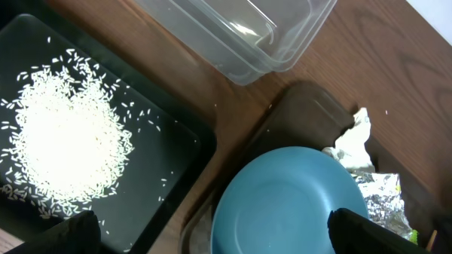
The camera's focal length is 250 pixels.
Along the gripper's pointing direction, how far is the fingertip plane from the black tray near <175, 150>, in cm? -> The black tray near <175, 150>: 18.2 centimetres.
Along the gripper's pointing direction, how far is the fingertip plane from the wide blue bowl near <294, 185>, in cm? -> The wide blue bowl near <294, 185>: 19.1 centimetres.
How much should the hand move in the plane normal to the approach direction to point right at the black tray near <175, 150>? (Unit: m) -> The alignment correction needed for the black tray near <175, 150> in the end effector's frame is 0.044 metres left and 0.070 metres down.
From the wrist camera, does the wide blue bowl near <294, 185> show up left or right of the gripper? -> Right for the wide blue bowl near <294, 185>.
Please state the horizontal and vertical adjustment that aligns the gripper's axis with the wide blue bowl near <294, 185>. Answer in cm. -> It's 10.8 centimetres right and 12.8 centimetres down in the gripper's frame.
